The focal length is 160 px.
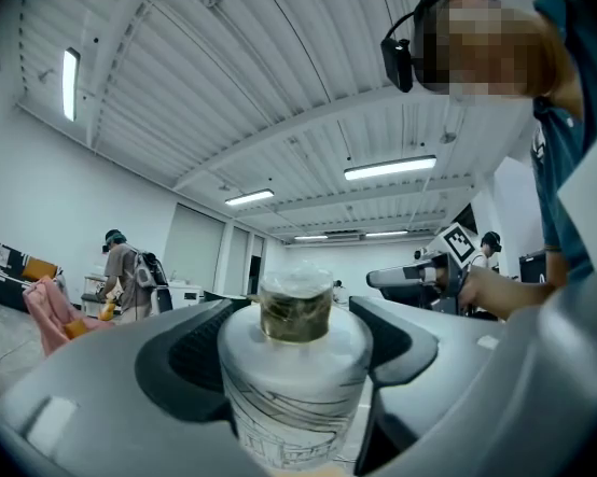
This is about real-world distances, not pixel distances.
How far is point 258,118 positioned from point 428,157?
208.2 cm

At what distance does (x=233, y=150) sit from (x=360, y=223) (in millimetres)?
3841

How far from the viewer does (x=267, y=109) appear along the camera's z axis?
143.3 cm

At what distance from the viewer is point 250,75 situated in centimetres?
105.5

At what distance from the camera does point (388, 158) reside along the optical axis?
2.032 meters

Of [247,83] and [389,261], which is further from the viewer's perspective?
[389,261]

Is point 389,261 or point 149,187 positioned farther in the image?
point 389,261

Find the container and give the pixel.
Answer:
(292, 372)

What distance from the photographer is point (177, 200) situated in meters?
3.150

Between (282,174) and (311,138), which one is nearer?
(311,138)

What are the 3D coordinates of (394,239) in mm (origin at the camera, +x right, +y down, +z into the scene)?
(3140, 73, 4868)

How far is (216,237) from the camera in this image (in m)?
4.246

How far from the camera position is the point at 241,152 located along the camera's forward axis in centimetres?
185.0

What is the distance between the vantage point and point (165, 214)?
2.904 m

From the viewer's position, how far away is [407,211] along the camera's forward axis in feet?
12.242

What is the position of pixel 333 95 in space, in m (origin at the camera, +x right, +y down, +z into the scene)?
(0.353, -1.402, 1.235)

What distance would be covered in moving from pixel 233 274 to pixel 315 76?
16.482 ft

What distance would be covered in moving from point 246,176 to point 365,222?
345.6cm
